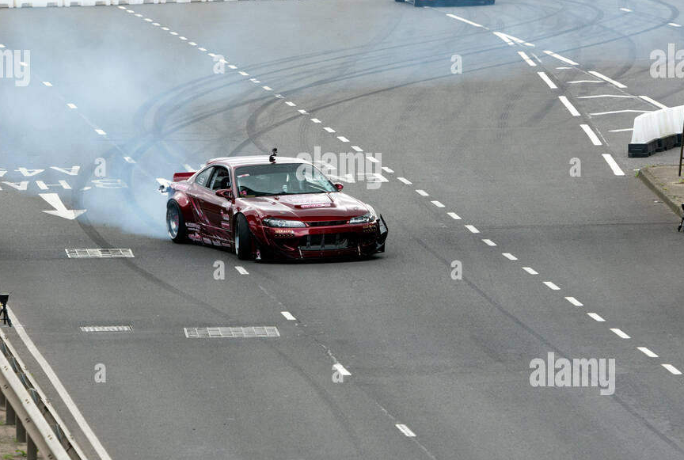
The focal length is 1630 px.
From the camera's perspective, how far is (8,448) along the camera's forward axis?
1457 centimetres

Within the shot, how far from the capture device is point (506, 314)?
64.1 feet

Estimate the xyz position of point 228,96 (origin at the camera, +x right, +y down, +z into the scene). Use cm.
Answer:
(-242, -285, 3474)

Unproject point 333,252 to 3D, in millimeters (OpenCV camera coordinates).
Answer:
(-113, 302, 22210)

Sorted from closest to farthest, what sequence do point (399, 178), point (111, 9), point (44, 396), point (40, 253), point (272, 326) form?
point (44, 396), point (272, 326), point (40, 253), point (399, 178), point (111, 9)

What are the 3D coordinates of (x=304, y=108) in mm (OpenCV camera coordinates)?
(-772, -2487, 33433)

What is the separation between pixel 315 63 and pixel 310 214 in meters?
16.6

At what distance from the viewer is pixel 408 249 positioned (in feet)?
75.6

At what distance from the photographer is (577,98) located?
114ft

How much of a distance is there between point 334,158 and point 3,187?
582 centimetres

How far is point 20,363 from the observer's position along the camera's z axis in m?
15.3

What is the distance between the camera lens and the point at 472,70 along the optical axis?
37.1 m

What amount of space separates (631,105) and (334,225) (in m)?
13.5

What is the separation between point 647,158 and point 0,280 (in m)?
13.2

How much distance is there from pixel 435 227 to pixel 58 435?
458 inches

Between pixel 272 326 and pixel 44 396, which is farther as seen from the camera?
pixel 272 326

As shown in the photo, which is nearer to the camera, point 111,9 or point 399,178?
point 399,178

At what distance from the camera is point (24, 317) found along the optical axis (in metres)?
19.4

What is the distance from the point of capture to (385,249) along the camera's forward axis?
75.7 ft

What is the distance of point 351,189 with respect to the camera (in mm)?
26946

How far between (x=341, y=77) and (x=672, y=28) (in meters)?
10.3

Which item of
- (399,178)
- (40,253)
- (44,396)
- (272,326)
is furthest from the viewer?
(399,178)
